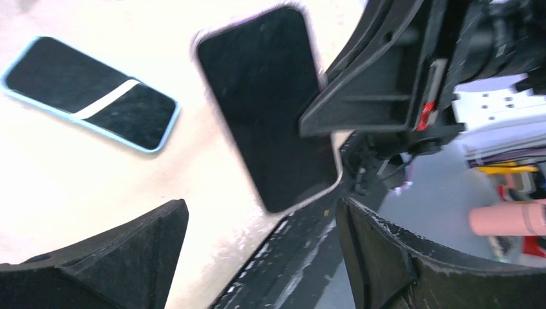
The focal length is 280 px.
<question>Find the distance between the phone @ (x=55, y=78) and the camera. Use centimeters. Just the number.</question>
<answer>27.2</answer>
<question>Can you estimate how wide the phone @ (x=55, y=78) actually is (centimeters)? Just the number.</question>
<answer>7.2</answer>
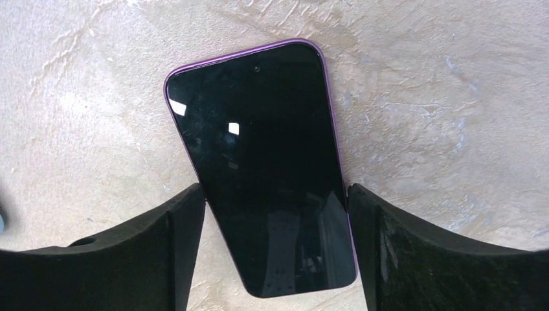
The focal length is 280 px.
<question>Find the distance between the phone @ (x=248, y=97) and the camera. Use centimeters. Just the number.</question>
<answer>12.6</answer>
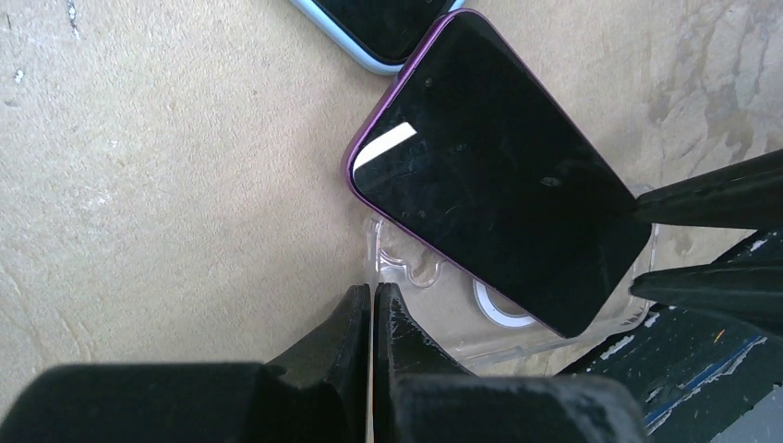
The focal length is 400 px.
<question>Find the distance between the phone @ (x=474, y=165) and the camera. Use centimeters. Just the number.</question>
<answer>13.9</answer>
